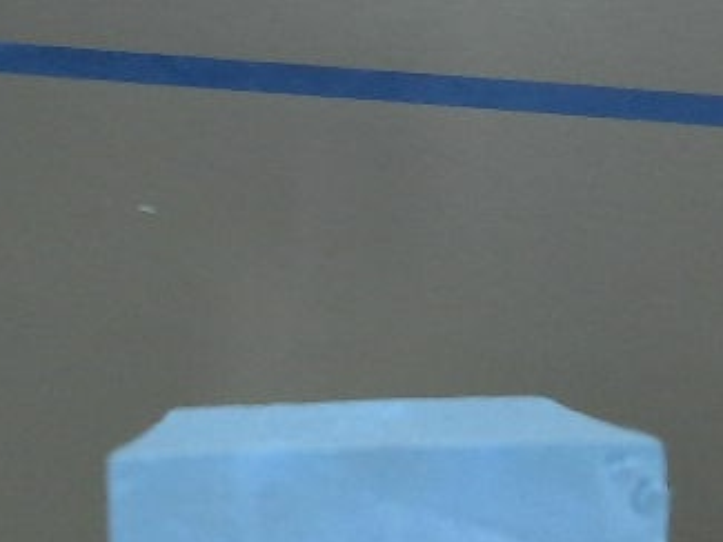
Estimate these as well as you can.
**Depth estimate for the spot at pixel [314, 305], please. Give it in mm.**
323 mm.

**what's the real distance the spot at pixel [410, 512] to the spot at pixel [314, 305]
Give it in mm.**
175 mm.

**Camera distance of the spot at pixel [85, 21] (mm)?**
317 mm.

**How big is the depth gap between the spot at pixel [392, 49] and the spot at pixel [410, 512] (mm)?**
174 mm.

